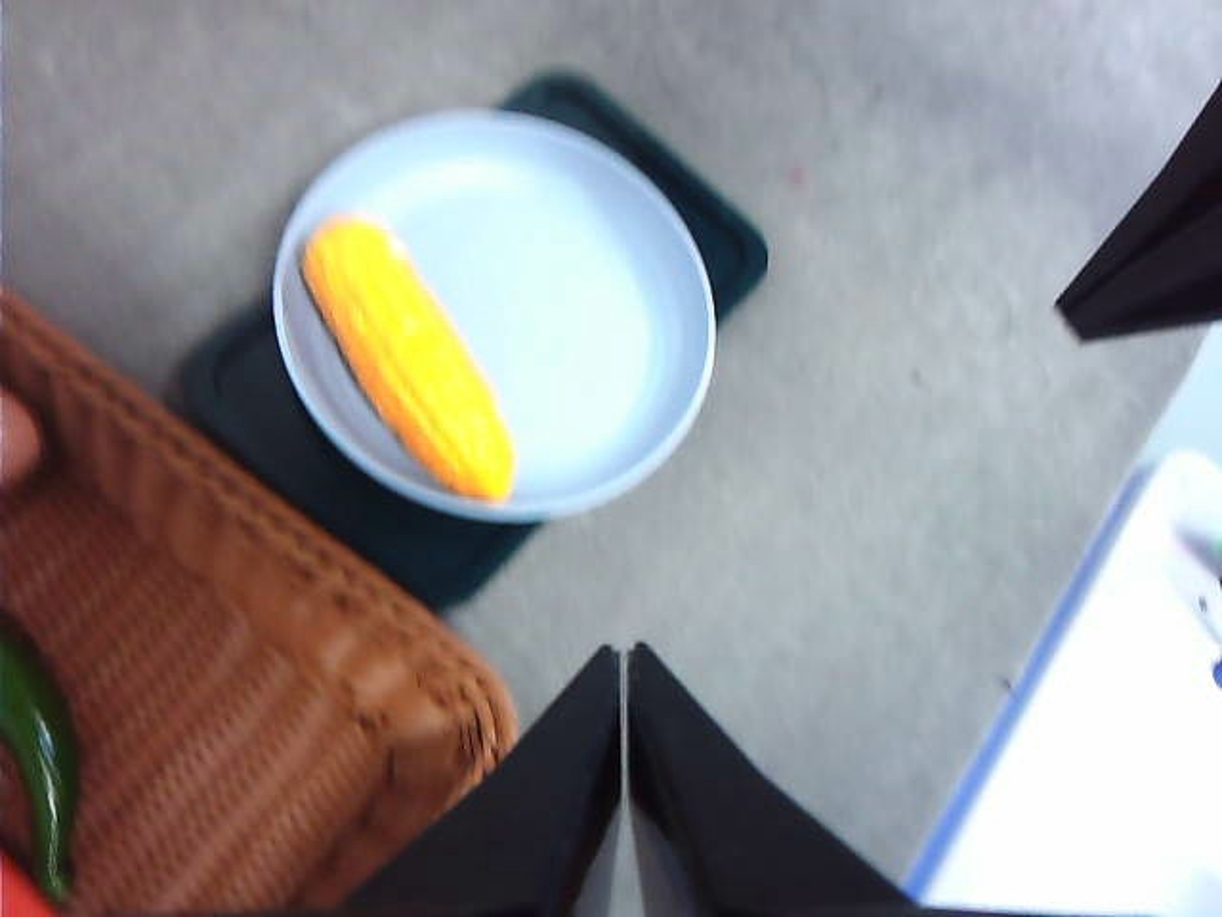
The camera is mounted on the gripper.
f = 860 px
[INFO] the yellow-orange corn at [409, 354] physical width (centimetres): 4.8
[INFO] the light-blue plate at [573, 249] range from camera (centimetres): 45.6
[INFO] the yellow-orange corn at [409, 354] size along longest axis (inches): 5.9
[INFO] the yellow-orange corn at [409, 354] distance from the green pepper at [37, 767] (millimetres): 204
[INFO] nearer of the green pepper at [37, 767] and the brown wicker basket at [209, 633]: green pepper
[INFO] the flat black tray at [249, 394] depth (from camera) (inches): 15.4
